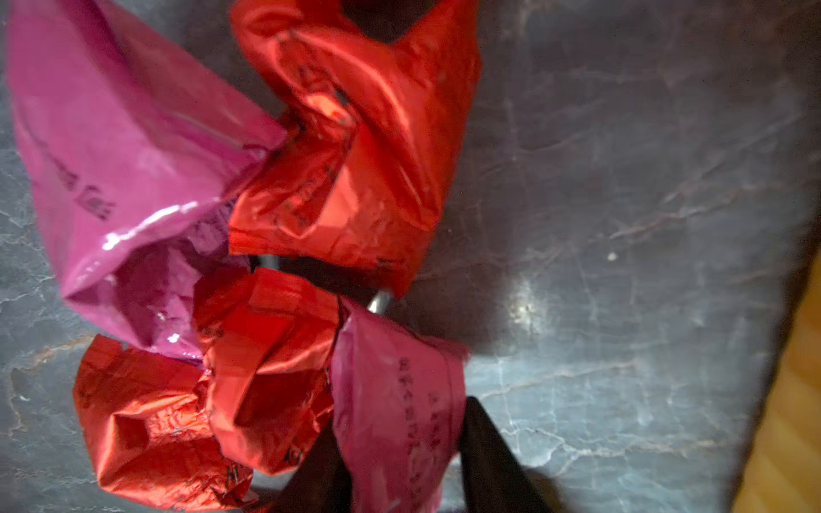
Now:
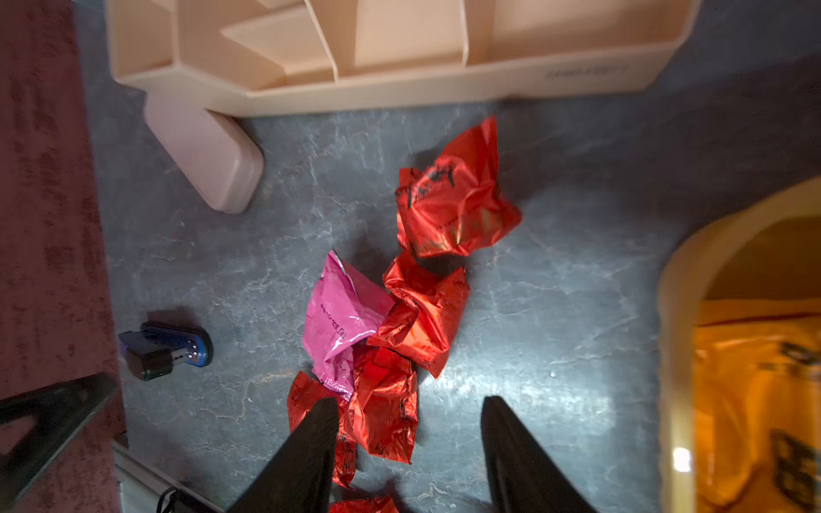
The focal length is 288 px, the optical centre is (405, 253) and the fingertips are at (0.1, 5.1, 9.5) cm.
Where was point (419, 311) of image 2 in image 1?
[357, 133]
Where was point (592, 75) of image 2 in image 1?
out of view
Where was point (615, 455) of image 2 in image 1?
[692, 366]
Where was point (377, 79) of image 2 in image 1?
out of view
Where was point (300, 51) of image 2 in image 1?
out of view
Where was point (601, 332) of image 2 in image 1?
[720, 161]
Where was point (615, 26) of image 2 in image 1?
out of view
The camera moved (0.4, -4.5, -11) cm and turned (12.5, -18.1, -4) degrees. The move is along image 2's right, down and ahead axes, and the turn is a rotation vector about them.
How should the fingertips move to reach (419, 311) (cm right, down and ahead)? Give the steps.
Match in image 1: (357, 133)
Lens distortion: small
Corrected for the turn = (357, 133) rotated by (-12.5, 18.1, 4) degrees = (455, 202)
Shift in y = 202 - 311 = -109 px
Pixels from centre = 202 - 253 = -51 px
Depth = (focal length × move down - pixels from centre × move ahead) / shift = (288 × (-4.5) - (-51) × (-11)) / (-109) = (-1296 - 561) / (-109) = -1857 / (-109) = 17.0 cm
Right of the camera ≈ 0.8 cm
Down from the camera ≈ 3.2 cm
Offset = (right, down, depth) - fingertips = (0.8, 3.2, 17.0) - (0.1, 5.1, 9.5) = (0.7, -1.9, 7.5) cm
If I closed now, would that point be between the fingertips? no
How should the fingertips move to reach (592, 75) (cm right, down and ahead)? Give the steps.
Match in image 1: out of view, so can't triangulate
Estimated depth ≈ 13.4 cm
Right of the camera ≈ 8.7 cm
Down from the camera ≈ -7.7 cm
Offset = (right, down, depth) - fingertips = (8.7, -7.7, 13.4) - (0.1, 5.1, 9.5) = (8.6, -12.8, 3.9) cm
If I closed now, would that point be between the fingertips? no
